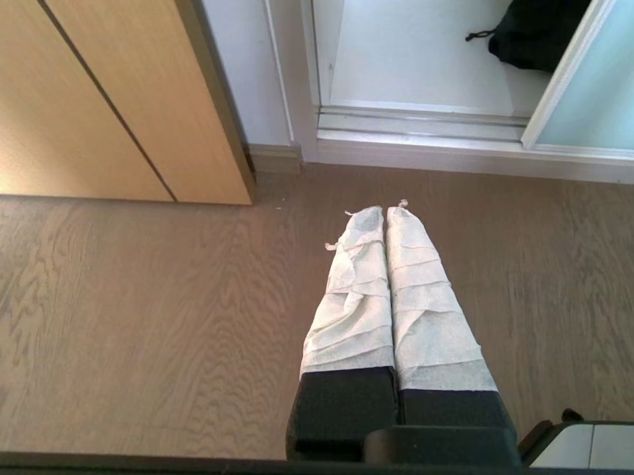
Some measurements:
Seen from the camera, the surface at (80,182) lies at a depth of 844mm.
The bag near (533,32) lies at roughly 907mm from the camera.
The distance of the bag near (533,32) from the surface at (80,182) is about 979mm.
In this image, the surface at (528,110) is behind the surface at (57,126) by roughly 204mm.
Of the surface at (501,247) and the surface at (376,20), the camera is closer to the surface at (501,247).
